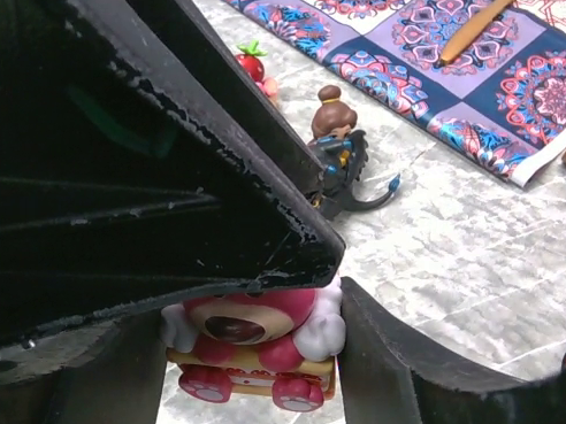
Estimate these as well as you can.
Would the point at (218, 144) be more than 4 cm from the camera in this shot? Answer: Yep
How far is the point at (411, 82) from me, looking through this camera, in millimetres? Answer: 393 mm
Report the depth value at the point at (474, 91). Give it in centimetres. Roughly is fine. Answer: 39 cm
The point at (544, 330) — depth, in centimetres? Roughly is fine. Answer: 29 cm
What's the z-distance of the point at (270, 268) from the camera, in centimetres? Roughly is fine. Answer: 9 cm
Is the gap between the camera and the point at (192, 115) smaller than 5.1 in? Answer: Yep
